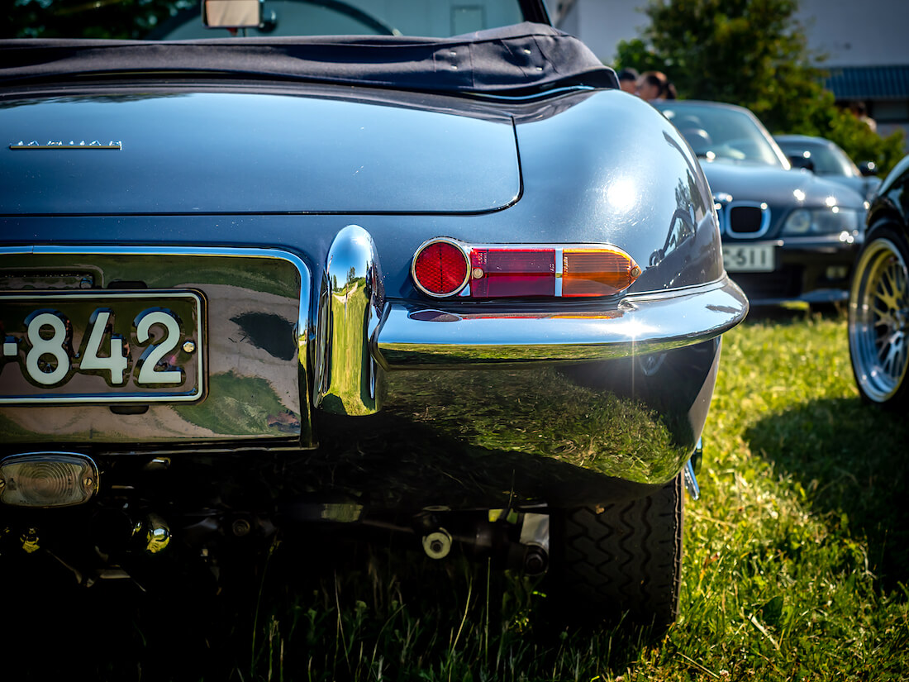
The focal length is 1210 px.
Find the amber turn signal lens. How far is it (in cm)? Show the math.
Pixel: (597, 272)
Endpoints: (562, 274), (640, 269)
Span in the image = sqrt((640 - 562)^2 + (274 - 269)^2) = 78 px
Real span ≈ 9.0 cm
Depth = focal length * real span / span in the image = 1210 * 9.0 / 78 = 139.6 cm
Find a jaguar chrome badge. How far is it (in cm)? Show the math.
Pixel: (67, 145)
Endpoints: (9, 145), (121, 145)
Span in the image = 121 - 9 = 112 px
Real span ≈ 13.4 cm
Depth = focal length * real span / span in the image = 1210 * 13.4 / 112 = 144.8 cm
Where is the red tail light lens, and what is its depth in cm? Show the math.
Pixel: (521, 270)
Endpoints: (411, 269), (640, 272)
Span in the image = sqrt((640 - 411)^2 + (272 - 269)^2) = 229 px
Real span ≈ 25.9 cm
Depth = focal length * real span / span in the image = 1210 * 25.9 / 229 = 136.9 cm
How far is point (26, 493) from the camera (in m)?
1.374
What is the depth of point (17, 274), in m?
1.350
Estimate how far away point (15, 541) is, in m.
1.436
